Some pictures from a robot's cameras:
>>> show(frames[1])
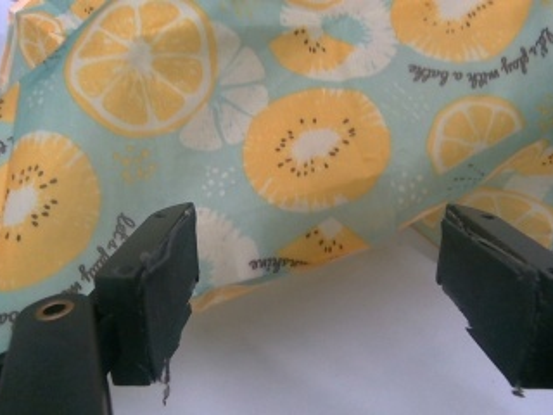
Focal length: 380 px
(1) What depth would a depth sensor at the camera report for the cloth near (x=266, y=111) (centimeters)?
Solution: 13.4
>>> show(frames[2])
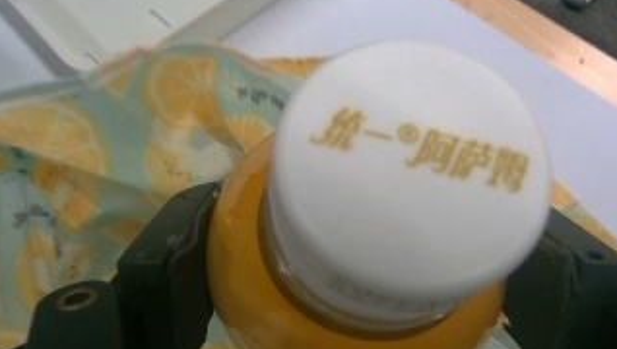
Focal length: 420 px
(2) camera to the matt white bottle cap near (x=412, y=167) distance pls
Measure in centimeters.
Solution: 5.2
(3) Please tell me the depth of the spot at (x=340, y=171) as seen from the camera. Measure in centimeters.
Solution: 5.2
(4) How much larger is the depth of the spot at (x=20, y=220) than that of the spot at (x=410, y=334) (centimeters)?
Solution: 11.9
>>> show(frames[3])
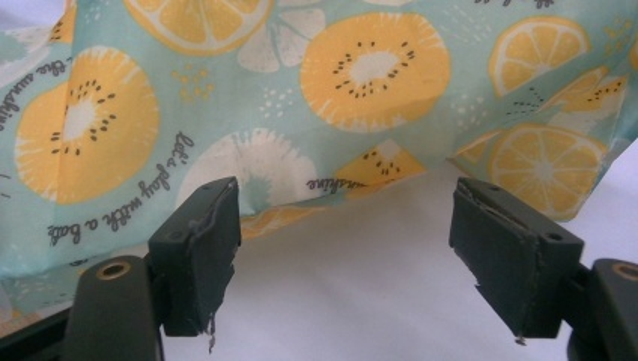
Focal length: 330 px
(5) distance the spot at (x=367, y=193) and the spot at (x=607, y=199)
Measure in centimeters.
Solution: 16.6
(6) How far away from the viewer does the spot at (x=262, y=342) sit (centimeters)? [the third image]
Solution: 15.1
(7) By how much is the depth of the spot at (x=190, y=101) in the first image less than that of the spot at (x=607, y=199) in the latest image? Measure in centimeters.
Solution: 5.7
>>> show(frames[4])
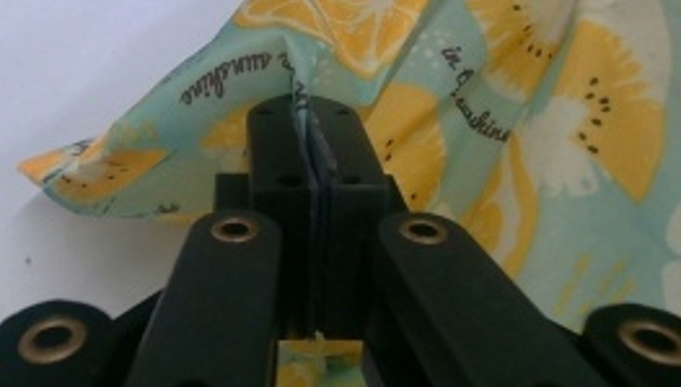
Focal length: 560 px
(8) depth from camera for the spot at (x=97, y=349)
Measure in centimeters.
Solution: 5.8
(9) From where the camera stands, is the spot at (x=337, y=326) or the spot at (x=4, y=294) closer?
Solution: spot at (x=337, y=326)
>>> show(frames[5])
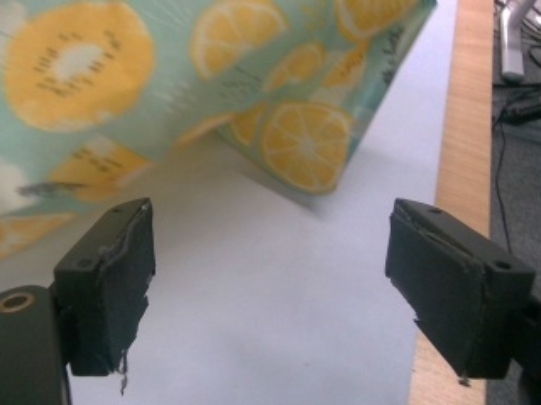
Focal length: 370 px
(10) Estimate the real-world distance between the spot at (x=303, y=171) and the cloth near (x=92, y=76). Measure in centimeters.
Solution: 11.2
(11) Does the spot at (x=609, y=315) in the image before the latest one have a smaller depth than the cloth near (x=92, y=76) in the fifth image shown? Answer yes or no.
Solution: yes
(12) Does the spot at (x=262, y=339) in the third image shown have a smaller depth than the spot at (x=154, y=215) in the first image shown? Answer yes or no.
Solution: no
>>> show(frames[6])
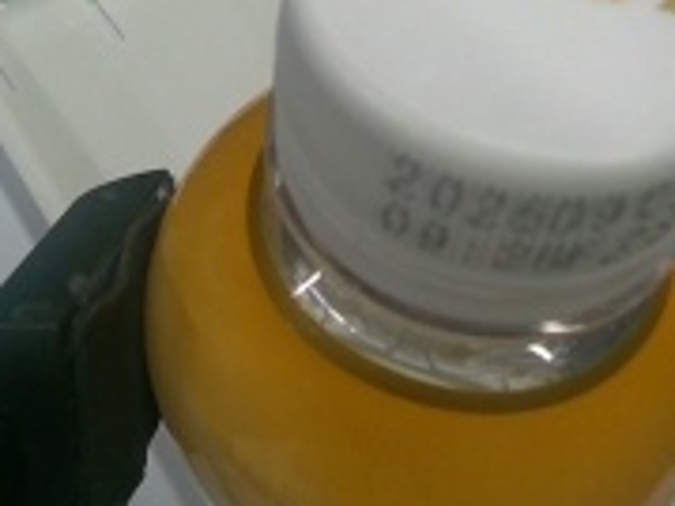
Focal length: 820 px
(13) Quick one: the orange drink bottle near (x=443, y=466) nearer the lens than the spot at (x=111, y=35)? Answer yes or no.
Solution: yes
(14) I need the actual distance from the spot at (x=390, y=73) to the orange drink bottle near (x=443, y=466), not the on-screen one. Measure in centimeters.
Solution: 3.6
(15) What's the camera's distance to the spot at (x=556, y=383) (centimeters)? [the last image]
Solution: 7.0
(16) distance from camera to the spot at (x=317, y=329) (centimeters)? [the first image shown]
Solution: 18.7
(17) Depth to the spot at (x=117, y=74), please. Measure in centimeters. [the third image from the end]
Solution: 24.3
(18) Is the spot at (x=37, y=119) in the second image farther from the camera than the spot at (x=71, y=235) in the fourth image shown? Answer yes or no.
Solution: no
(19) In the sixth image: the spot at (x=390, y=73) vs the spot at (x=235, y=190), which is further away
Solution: spot at (x=235, y=190)
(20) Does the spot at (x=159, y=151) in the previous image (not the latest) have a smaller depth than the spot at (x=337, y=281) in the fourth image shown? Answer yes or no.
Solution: no
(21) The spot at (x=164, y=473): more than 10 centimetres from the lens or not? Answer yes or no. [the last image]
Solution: yes
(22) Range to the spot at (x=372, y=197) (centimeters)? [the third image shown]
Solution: 19.6
